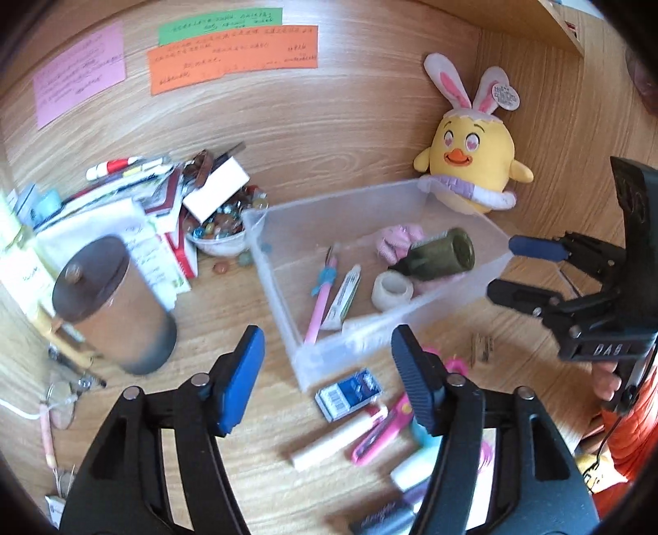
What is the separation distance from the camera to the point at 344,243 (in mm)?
315

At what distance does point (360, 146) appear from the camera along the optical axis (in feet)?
1.190

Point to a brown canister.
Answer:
(111, 304)

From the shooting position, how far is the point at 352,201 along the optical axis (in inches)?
11.18

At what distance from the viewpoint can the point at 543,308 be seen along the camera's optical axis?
0.108 m

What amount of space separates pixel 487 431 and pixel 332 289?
0.217 meters

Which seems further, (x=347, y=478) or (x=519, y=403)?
(x=347, y=478)

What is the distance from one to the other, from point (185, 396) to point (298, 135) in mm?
333

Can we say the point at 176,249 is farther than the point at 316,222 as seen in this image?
No

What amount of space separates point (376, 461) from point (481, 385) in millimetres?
122

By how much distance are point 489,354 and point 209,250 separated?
32.2cm

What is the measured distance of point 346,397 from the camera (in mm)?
186

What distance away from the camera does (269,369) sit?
0.682ft

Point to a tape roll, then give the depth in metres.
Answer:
(393, 290), 0.248 metres

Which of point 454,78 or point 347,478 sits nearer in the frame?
point 347,478

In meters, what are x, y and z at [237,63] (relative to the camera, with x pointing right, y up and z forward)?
(-0.108, 0.237, 0.210)

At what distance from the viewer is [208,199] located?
0.242m

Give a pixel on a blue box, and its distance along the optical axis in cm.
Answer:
[349, 392], 18.9 cm

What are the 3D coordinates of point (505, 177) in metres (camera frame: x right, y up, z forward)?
(0.269, 0.135, 0.300)

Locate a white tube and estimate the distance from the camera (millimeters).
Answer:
[345, 294], 246 millimeters

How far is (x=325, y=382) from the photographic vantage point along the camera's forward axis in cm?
20.0
